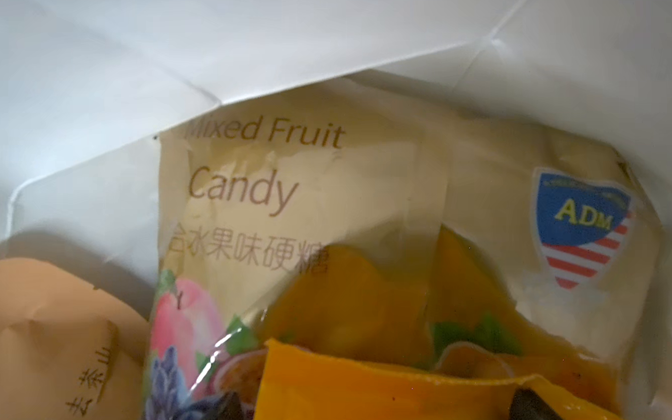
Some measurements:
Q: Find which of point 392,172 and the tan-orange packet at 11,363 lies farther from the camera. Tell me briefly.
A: That's the tan-orange packet at 11,363.
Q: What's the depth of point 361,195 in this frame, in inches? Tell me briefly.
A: 3.6 inches from the camera.
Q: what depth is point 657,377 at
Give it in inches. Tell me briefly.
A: Approximately 3.8 inches.
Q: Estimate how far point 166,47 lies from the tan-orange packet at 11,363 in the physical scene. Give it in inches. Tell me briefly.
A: roughly 4.5 inches
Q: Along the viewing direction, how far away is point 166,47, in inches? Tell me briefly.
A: Estimated at 2.8 inches.
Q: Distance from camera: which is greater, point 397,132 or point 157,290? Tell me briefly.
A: Point 157,290, it's more distant.
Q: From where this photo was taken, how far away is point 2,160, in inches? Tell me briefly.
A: Close to 3.8 inches.
